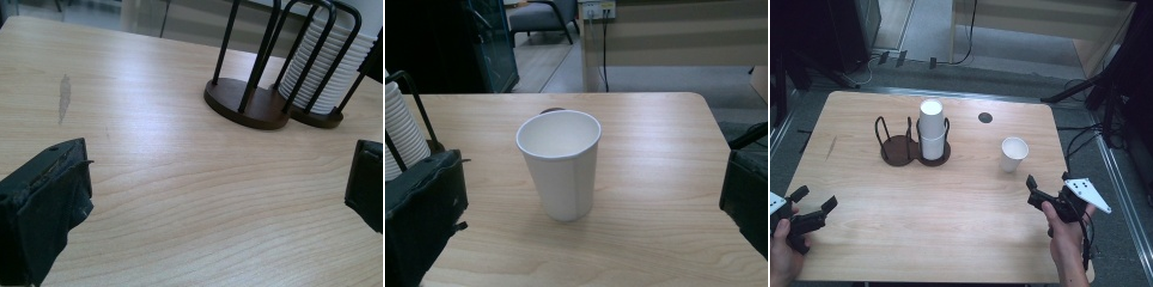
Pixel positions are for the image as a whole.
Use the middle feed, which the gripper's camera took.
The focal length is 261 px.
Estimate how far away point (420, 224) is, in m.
0.063
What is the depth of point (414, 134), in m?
0.322
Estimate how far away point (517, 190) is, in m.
0.302
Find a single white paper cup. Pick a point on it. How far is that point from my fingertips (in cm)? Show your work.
Where the fingertips would meet: pixel (591, 158), depth ≈ 11.2 cm
Single white paper cup: pixel (560, 164), depth ≈ 20.6 cm
Forward = object depth − fingertip depth = 20.6 − 11.2 = 9.4 cm
Right of the fingertips ≈ -1.7 cm
Down from the fingertips ≈ 1.0 cm
Total distance = √(forward² + right² + down²) = √(9.4² + (-1.7)² + 1.0²) = 9.6 cm
